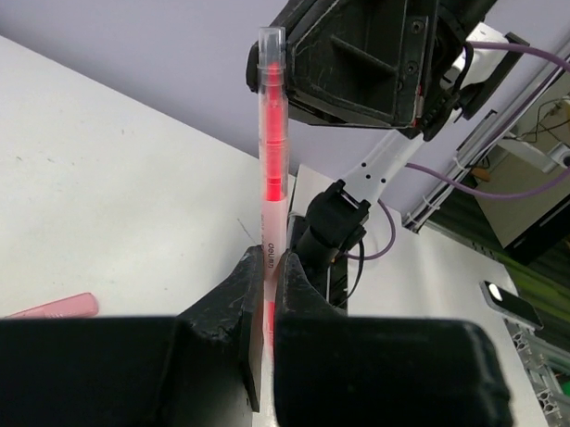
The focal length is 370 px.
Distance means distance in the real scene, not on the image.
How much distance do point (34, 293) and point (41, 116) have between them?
344mm

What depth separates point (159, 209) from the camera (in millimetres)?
554

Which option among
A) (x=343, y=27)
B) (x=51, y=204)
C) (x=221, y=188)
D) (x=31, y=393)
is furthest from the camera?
(x=221, y=188)

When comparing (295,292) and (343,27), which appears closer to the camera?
(295,292)

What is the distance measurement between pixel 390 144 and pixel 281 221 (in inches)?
16.32

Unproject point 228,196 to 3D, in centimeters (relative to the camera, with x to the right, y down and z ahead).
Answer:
(-10.1, -3.0, 65.1)

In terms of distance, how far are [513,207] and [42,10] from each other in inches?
142.56

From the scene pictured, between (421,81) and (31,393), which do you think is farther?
(421,81)

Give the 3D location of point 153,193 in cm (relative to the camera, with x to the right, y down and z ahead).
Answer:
(-20.8, -3.2, 57.5)

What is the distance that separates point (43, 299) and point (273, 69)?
0.397 metres

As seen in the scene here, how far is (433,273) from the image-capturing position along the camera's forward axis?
30.12 inches

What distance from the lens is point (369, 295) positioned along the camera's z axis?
2.052 feet

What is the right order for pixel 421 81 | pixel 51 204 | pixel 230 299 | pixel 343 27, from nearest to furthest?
pixel 230 299, pixel 343 27, pixel 421 81, pixel 51 204

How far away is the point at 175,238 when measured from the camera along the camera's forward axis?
52.7 cm

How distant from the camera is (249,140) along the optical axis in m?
0.812

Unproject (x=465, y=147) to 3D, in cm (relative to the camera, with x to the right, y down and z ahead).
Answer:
(37.1, -13.5, 74.2)

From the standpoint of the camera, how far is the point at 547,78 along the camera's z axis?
0.628m

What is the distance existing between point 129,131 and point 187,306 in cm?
37.4

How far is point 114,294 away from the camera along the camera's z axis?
424mm

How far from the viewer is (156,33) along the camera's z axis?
0.709 m

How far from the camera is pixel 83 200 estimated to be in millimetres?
505

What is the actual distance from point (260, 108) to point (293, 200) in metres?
0.612
